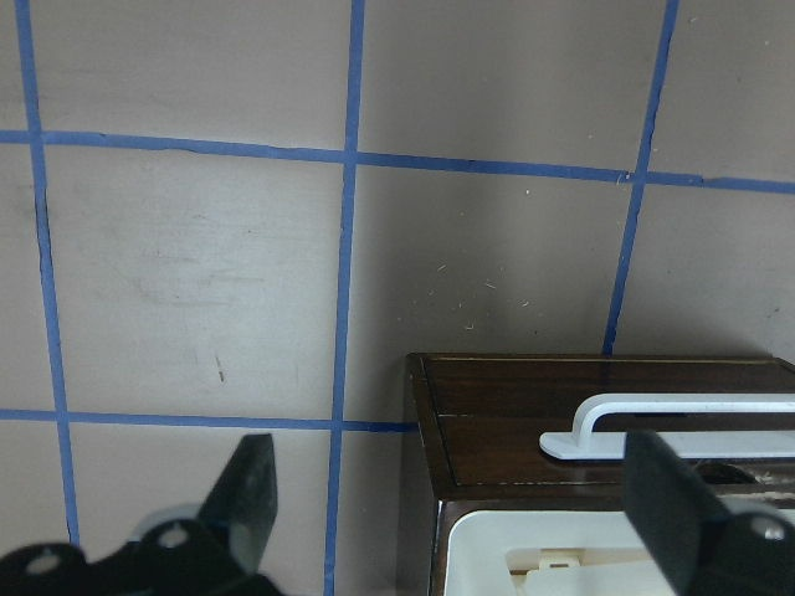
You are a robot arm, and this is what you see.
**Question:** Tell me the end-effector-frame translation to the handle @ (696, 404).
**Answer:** right 16.9 cm, then down 7.3 cm, then forward 20.5 cm

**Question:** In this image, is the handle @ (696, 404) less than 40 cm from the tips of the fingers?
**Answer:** yes

